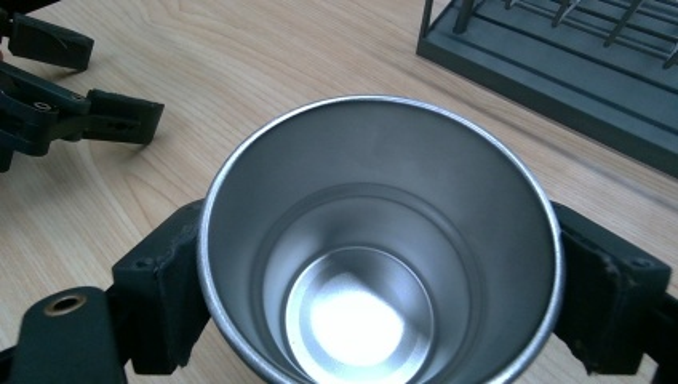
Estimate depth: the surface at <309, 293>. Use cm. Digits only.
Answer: 12.6
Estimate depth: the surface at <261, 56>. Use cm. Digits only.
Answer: 24.7
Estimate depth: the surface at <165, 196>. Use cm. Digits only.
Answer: 18.2
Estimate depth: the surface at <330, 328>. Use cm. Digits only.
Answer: 11.8
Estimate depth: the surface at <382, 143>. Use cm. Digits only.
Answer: 9.3
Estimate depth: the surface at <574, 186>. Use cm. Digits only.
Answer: 18.2
